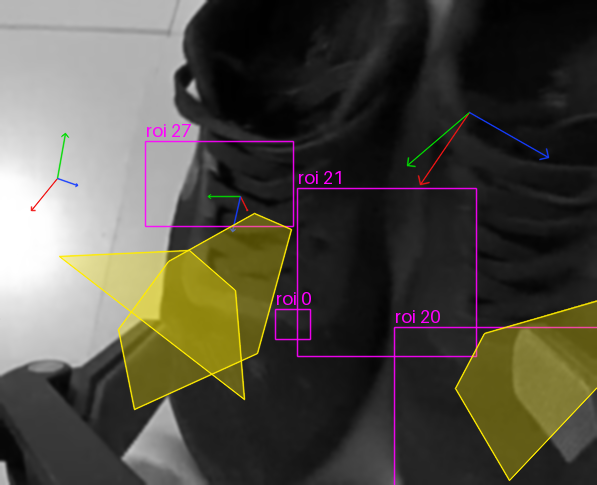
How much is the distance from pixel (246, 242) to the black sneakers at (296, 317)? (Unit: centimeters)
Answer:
3.9 centimetres
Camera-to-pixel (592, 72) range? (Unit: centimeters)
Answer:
26.3 centimetres
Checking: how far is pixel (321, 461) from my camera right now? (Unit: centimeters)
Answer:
30.6 centimetres
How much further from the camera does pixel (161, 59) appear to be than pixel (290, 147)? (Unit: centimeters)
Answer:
13.9 centimetres
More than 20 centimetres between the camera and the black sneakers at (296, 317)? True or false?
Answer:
true
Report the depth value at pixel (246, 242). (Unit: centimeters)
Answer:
29.0 centimetres
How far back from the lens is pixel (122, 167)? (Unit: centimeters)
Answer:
39.7 centimetres
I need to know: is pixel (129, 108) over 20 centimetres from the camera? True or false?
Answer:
true
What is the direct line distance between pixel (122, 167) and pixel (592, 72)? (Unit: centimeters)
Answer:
26.9 centimetres
